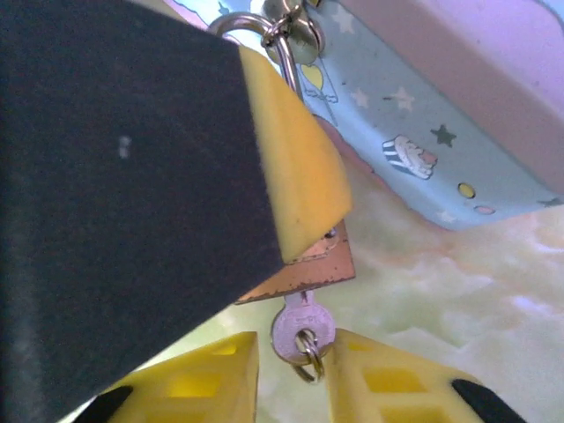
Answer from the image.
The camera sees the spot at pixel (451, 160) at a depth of 92 millimeters.
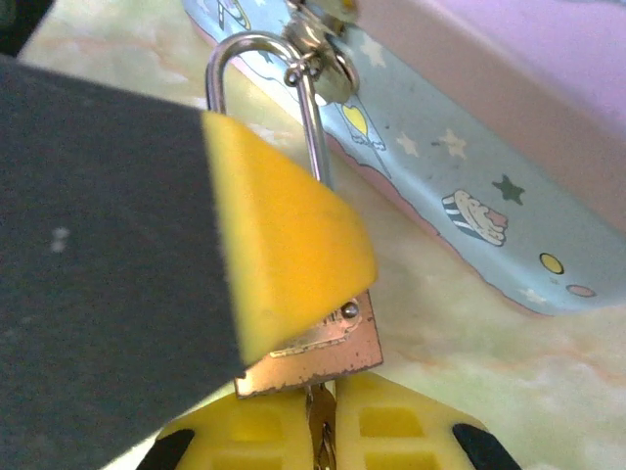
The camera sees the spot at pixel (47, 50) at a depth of 152 millimeters.
